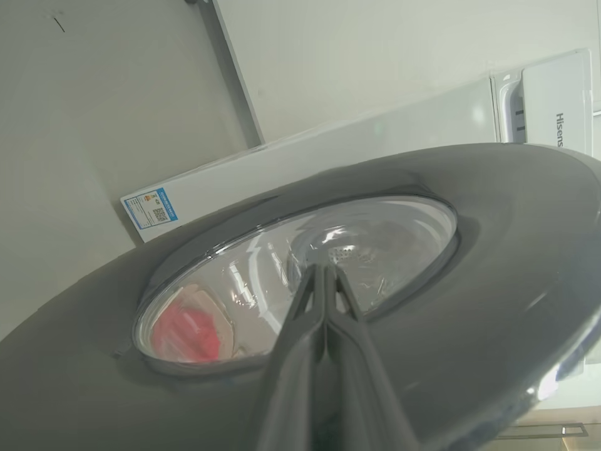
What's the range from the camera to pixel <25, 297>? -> 0.448 meters.
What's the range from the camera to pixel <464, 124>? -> 0.357 meters.
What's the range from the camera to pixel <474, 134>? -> 0.355 meters.
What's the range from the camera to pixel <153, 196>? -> 0.498 meters.
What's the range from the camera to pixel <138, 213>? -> 0.515 meters.
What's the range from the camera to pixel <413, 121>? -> 0.371 meters.
